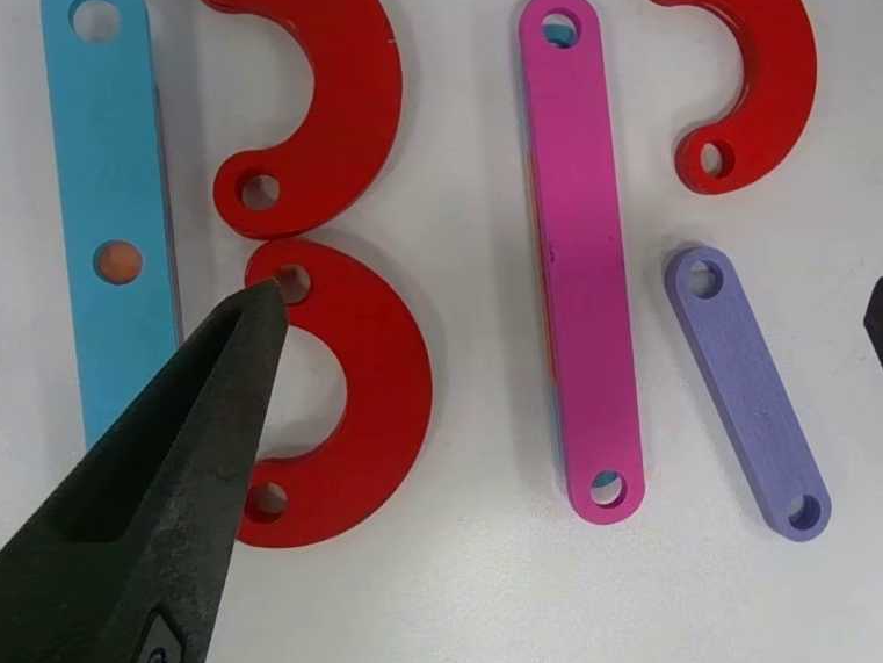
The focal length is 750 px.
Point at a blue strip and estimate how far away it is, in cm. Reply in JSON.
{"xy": [107, 200], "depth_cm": 15.7}
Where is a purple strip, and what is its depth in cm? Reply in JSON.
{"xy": [745, 388], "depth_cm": 20.1}
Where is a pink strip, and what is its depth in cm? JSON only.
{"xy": [584, 260], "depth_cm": 18.8}
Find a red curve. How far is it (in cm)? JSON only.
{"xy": [765, 51], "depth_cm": 19.7}
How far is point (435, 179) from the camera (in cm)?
18.6
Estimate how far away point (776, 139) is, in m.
0.20
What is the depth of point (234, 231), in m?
0.17
